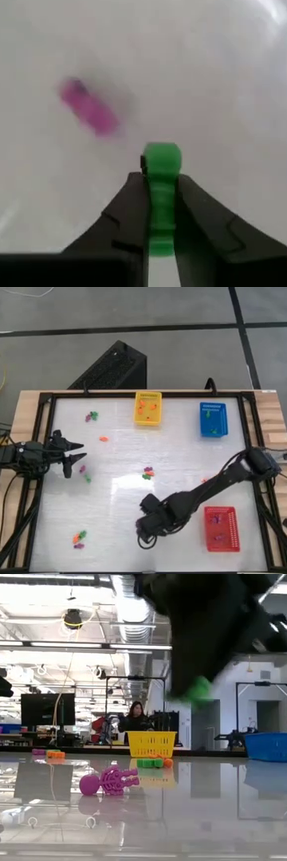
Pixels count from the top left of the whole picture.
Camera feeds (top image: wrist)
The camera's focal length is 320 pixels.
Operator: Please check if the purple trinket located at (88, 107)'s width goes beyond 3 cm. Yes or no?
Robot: no
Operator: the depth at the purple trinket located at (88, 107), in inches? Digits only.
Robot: 6.4
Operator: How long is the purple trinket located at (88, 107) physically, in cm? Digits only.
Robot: 3.6
